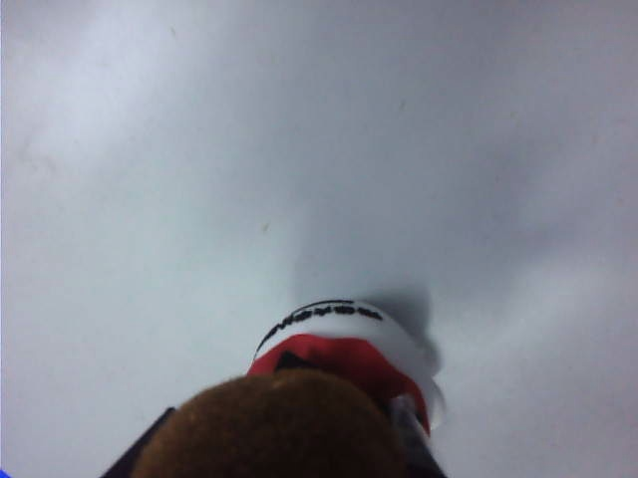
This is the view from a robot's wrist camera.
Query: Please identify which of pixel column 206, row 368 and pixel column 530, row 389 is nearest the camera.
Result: pixel column 530, row 389
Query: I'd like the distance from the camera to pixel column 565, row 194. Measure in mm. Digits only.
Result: 139
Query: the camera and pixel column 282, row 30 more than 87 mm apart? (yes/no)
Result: Yes.
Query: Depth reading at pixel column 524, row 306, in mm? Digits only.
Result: 150
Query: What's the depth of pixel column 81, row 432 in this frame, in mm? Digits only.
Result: 206
